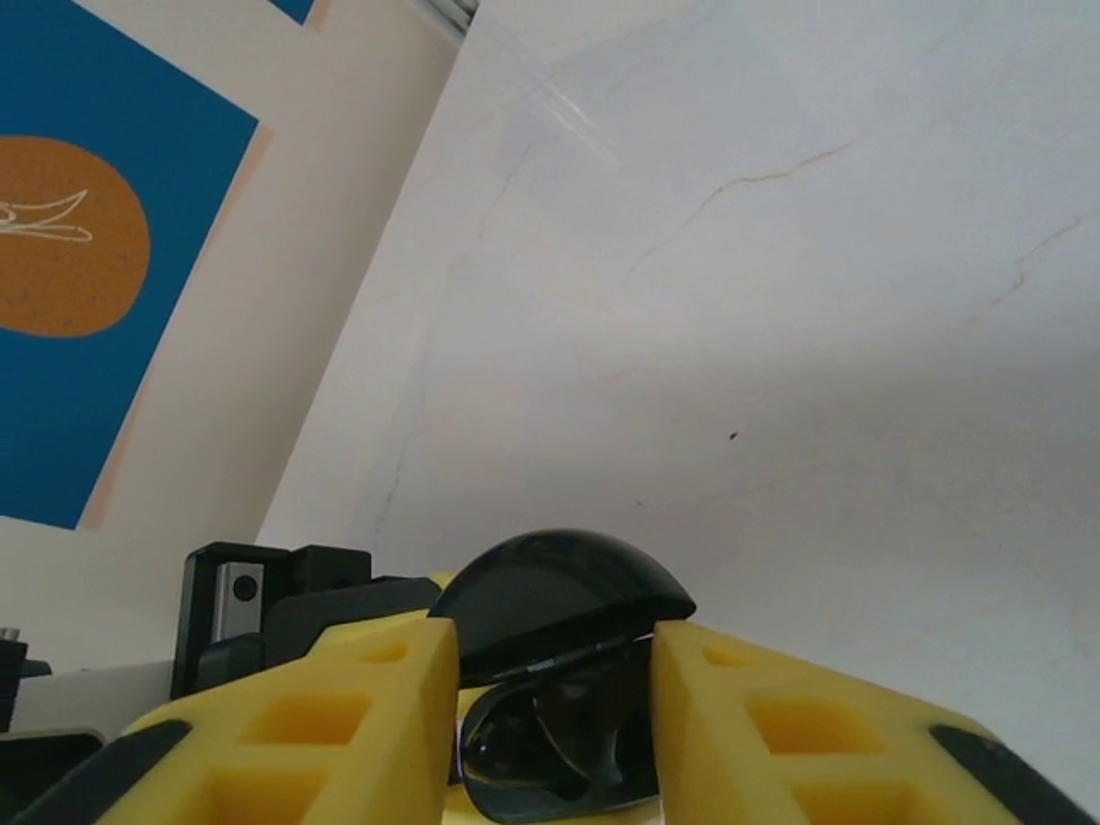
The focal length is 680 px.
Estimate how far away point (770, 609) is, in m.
0.25
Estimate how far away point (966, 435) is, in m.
0.23
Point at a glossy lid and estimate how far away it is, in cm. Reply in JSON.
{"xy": [552, 597], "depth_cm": 9.4}
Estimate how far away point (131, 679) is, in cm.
14.4
